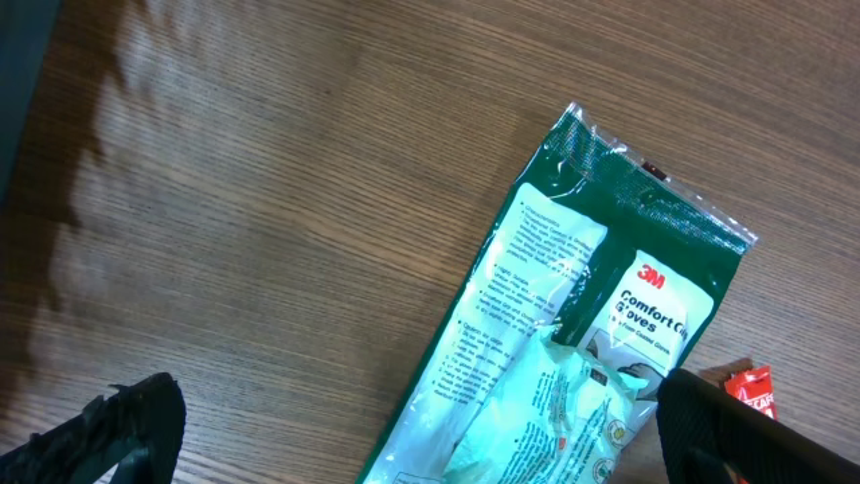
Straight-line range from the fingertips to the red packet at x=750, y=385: 25.6 cm.
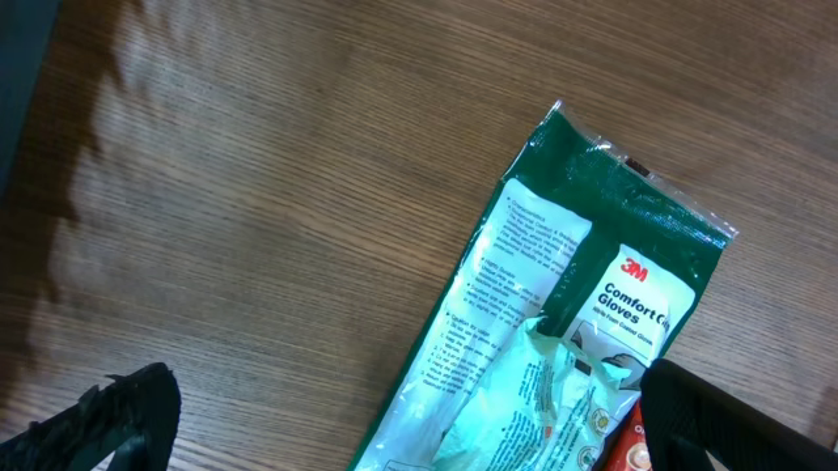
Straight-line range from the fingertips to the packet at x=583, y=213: 16.6 cm.
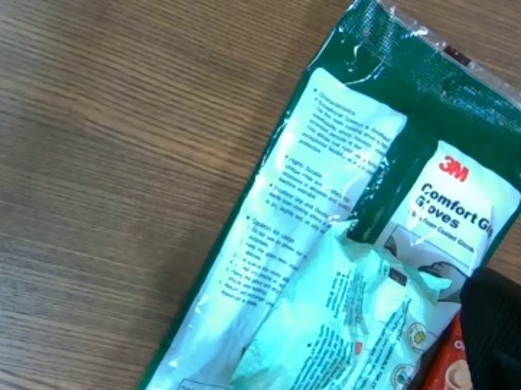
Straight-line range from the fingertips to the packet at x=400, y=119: 16.5 cm.
